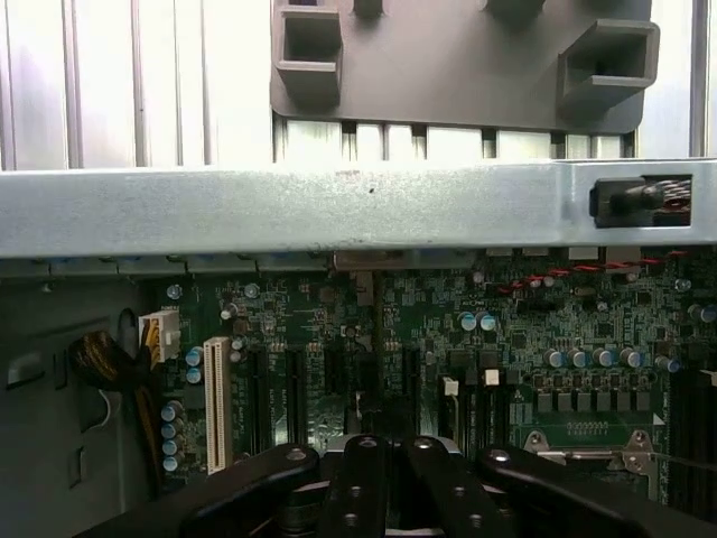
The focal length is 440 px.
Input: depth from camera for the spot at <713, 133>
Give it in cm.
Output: 24.7 cm.
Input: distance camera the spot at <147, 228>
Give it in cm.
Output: 8.4 cm.
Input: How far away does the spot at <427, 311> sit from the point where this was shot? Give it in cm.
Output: 23.4 cm.
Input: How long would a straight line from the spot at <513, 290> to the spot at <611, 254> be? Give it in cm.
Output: 4.6 cm.
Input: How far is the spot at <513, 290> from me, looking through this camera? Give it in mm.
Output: 211 mm.
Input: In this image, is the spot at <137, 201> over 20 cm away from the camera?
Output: No.
